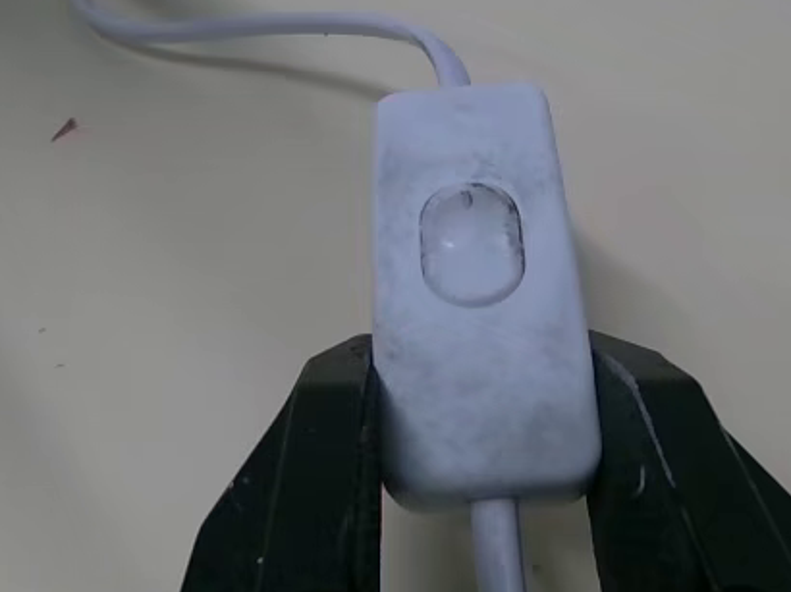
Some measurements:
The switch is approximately 1.2 centimetres in width.
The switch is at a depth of 8.7 centimetres.
